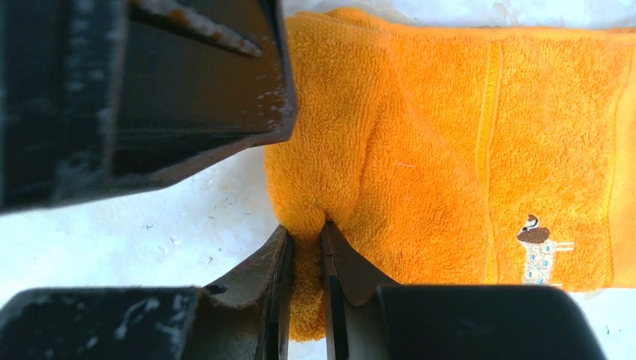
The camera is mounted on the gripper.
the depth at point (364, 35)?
5.0 in

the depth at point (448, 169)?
5.6 in

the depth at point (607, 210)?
6.2 in

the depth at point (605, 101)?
5.9 in

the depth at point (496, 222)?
6.0 in

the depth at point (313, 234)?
5.1 in

